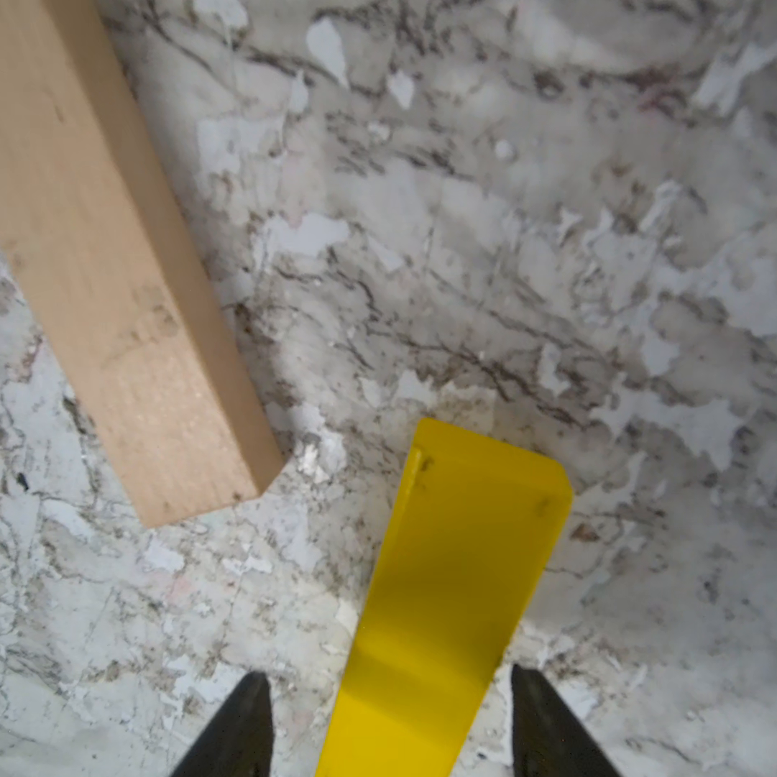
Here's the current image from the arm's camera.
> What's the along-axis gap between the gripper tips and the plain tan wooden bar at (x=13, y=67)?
3.0 centimeters
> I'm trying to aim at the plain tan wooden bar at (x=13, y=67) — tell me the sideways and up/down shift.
5.9 centimeters to the left, then 10.2 centimeters up
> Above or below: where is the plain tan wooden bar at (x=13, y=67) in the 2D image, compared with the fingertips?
above
